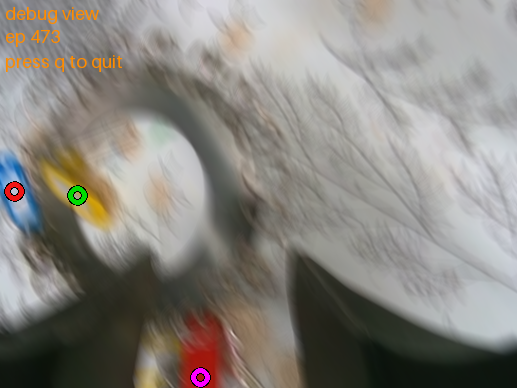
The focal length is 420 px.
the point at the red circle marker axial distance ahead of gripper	4 in.
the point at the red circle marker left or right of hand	Left.
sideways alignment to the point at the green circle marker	Left 3 in.
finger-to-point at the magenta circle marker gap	3 in.
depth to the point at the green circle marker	9 in.
